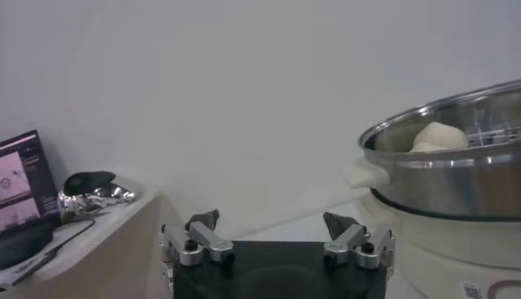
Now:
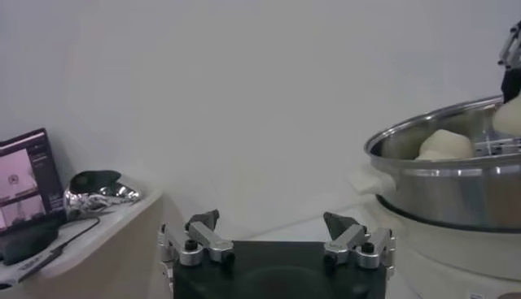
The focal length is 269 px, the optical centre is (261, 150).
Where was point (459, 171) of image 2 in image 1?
[452, 162]
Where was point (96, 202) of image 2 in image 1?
[91, 204]
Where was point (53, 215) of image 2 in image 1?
[47, 218]
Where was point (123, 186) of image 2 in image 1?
[118, 187]
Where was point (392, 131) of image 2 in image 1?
[386, 124]
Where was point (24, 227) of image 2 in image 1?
[17, 230]
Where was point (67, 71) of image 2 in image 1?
[58, 72]
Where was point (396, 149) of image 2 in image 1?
[390, 142]
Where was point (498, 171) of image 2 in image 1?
[489, 161]
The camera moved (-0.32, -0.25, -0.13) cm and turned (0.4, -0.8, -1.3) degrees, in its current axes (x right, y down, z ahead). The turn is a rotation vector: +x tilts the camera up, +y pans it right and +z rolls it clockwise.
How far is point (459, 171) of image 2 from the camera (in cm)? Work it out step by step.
Match in image 1: (452, 162)
Lens distortion: small
Corrected for the turn = (452, 162) rotated by (-0.4, 0.8, 1.3) degrees = (457, 168)
Disparity in y = 168 - 171 = -3 px, too small to triangulate
Depth by eye ≈ 25.1 cm
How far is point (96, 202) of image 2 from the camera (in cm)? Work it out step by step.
Match in image 1: (91, 204)
Lens distortion: small
Corrected for the turn = (91, 204) rotated by (-0.4, 0.8, 1.3) degrees = (95, 202)
Disparity in x = 95 - 96 = -1 px, too small to triangulate
Depth by eye ≈ 65.2 cm
